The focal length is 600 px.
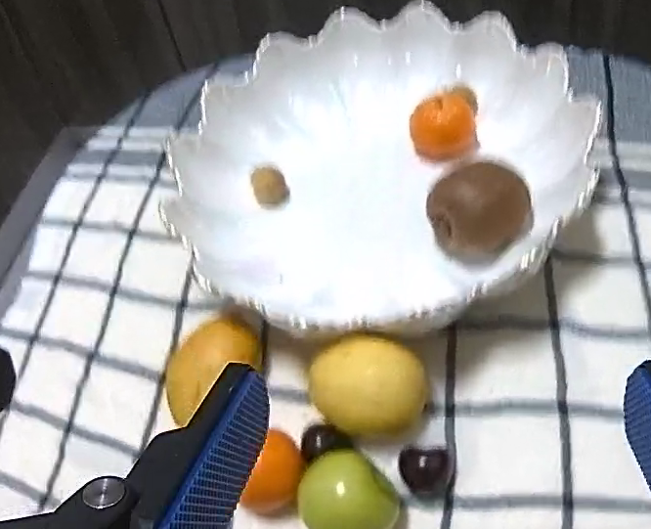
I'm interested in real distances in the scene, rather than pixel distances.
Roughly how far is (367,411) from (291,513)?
7.4cm

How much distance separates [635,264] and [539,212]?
0.071m

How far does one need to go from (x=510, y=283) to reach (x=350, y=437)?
119 millimetres

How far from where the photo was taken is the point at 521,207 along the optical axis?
33.7cm

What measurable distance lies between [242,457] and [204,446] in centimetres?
1.6

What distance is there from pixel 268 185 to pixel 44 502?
0.860ft

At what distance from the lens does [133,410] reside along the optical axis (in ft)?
1.180

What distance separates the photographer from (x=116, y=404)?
365mm

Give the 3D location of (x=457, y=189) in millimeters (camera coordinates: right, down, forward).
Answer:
(76, -43, 340)

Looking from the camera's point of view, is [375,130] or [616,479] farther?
[375,130]

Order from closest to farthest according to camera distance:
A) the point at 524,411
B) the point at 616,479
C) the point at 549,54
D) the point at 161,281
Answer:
the point at 616,479 → the point at 524,411 → the point at 549,54 → the point at 161,281

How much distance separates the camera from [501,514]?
10.88 inches

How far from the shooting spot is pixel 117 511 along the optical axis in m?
0.081

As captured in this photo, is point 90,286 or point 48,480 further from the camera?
point 90,286

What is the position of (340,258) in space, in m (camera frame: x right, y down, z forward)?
(0.010, -0.004, 0.391)

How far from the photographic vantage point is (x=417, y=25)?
1.442ft

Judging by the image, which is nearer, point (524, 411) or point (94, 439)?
point (524, 411)

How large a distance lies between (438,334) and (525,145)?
14.9 centimetres

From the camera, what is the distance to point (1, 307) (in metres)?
1.125

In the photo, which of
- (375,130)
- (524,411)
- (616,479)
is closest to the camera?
(616,479)

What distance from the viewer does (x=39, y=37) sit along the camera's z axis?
3.508ft

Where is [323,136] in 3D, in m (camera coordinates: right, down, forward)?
(-0.003, -0.098, 0.459)

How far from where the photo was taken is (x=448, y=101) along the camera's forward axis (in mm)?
401
